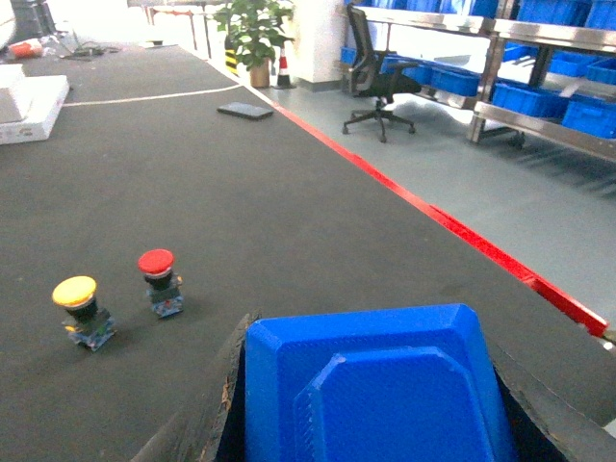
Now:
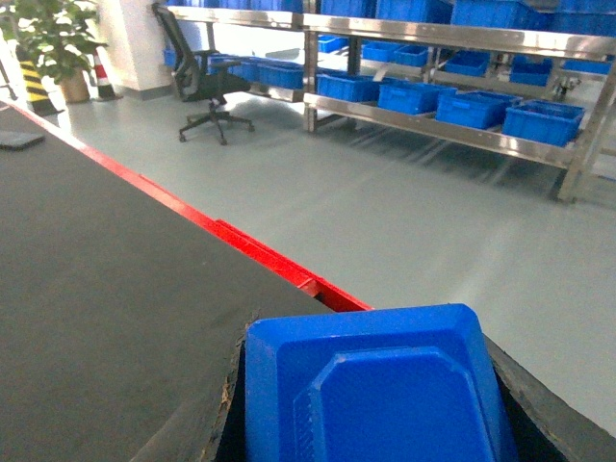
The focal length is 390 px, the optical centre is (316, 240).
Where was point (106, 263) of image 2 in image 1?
[340, 222]
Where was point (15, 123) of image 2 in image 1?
[248, 98]
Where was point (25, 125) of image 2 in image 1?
[255, 101]
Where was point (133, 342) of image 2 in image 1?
[375, 289]
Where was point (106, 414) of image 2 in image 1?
hidden
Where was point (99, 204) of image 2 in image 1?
[325, 173]
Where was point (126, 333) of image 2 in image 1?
[368, 281]
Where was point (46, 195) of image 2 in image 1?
[282, 159]
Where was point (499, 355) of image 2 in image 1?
on the gripper
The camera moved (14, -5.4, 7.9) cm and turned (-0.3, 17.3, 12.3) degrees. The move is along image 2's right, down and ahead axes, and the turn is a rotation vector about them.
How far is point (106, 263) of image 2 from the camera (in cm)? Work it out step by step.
In image 1: (340, 222)
Lens distortion: small
With the camera's turn undone = (340, 222) rotated by (0.3, -17.3, -12.3) degrees = (216, 227)
Disparity in x = 216 − 106 = 110 px
Pixels from centre = 216 − 316 = -100 px
Depth = (focal length × move right − pixels from centre × move ahead) ÷ disparity = (390 × 14 − (-100) × 7.9) ÷ 110 = (5460 − (-790)) ÷ 110 = 6250 ÷ 110 = 56.8 cm
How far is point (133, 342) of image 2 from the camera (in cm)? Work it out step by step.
In image 1: (375, 289)
Lens distortion: small
With the camera's turn undone = (375, 289) rotated by (0.3, -17.3, -12.3) degrees = (266, 286)
Disparity in x = 266 − 133 = 133 px
Pixels from centre = 266 − 316 = -50 px
Depth = (focal length × move right − pixels from centre × move ahead) ÷ disparity = (390 × 14 − (-50) × 7.9) ÷ 133 = (5460 − (-395)) ÷ 133 = 5855 ÷ 133 = 44.0 cm
